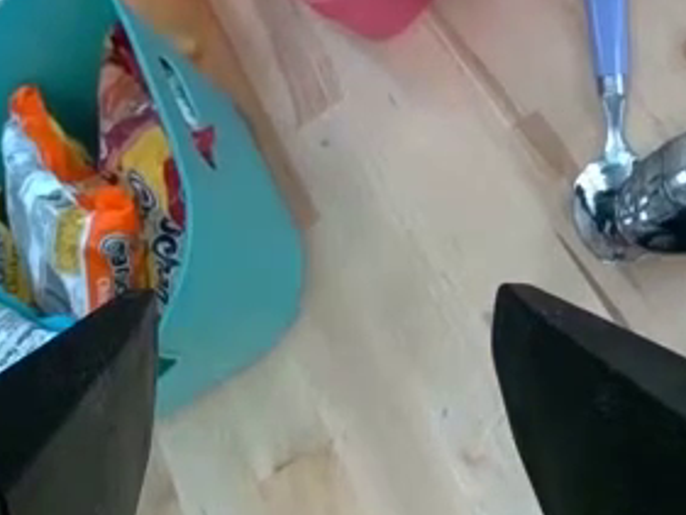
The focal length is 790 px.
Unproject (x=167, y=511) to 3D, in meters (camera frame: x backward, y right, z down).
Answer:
(-0.402, -0.089, 0.127)

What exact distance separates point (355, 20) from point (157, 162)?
11.5 cm

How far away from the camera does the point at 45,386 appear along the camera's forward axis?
75 mm

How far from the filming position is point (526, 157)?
0.350 meters

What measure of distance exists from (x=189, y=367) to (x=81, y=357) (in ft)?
0.811

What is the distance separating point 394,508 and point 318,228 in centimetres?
13.1

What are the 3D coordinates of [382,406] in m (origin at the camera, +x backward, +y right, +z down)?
(-0.361, 0.016, 0.065)

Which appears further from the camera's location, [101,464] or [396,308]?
[396,308]

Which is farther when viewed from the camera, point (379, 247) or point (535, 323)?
point (379, 247)

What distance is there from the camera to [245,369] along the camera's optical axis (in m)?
0.394

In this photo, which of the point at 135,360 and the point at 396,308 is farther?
the point at 396,308

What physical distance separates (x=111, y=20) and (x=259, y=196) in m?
0.107

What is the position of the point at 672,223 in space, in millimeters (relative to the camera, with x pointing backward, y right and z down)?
(-297, 117, -13)

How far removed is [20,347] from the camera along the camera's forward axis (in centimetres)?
35.6

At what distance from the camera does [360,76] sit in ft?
1.294

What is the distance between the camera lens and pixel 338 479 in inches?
14.33

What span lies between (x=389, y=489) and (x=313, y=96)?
19.1 centimetres

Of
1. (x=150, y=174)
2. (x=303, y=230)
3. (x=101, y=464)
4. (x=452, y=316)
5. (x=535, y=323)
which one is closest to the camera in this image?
(x=101, y=464)

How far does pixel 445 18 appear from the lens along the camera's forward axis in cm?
37.9

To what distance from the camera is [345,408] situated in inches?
14.50

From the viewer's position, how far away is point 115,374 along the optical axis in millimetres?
83

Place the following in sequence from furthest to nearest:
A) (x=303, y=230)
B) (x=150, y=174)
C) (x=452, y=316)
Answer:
(x=303, y=230) → (x=452, y=316) → (x=150, y=174)

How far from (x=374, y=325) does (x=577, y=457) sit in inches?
10.79
